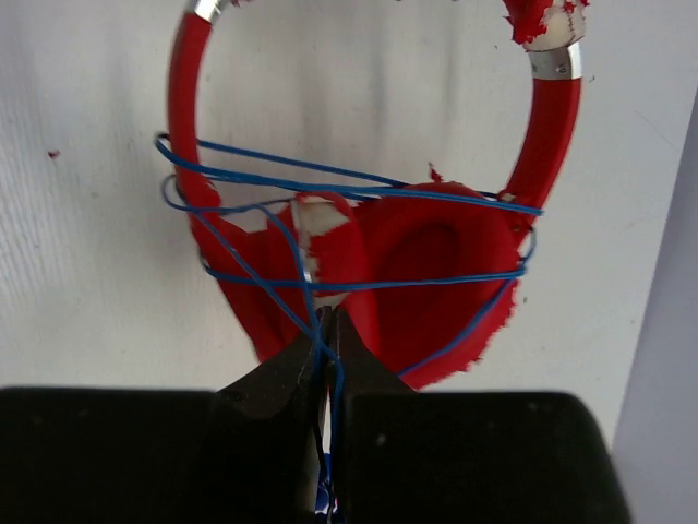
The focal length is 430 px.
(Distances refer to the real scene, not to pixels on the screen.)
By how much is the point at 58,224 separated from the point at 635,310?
0.573 m

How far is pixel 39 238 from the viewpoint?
0.739 ft

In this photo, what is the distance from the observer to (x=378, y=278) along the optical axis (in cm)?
18.6

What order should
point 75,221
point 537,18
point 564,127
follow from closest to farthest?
point 537,18 → point 564,127 → point 75,221

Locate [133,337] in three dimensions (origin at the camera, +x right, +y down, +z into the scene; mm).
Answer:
(-132, 43, 260)

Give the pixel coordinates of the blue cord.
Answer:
(327, 189)

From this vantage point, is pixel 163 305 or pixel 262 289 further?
pixel 163 305

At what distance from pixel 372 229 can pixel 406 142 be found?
144mm

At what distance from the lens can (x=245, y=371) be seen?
0.300 m

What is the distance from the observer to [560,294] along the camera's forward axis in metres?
0.432

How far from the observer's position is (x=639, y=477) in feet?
1.854

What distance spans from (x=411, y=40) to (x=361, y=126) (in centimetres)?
6.7

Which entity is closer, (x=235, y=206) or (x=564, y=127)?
(x=564, y=127)

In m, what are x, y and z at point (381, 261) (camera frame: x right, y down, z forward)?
(0.014, -0.003, 0.186)

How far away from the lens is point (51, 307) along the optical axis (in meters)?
0.237

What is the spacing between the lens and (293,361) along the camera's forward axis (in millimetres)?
94

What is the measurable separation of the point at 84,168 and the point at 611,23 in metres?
0.421

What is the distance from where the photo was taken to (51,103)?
0.212 m
